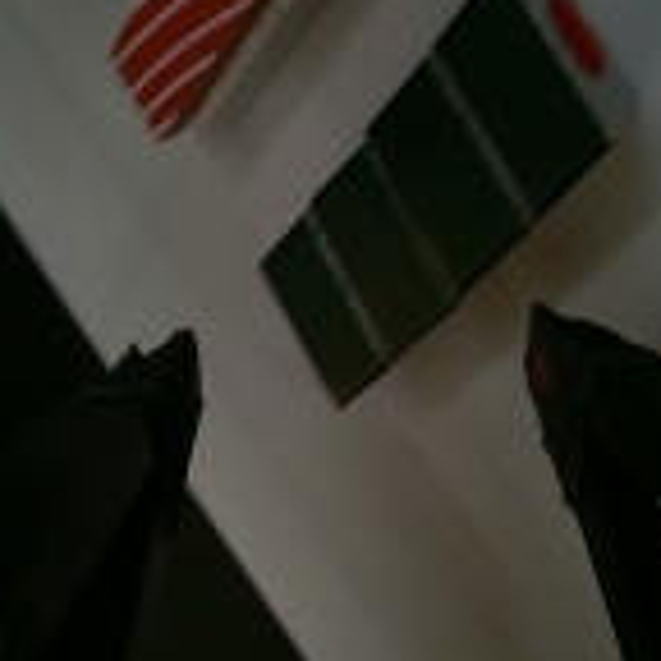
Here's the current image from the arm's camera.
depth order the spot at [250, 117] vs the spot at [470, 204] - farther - the spot at [250, 117]
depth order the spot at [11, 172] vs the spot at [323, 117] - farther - the spot at [11, 172]
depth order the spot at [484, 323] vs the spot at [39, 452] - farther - the spot at [484, 323]
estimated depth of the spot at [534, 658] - 23.8 cm
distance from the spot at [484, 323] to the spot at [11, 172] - 21.1 cm
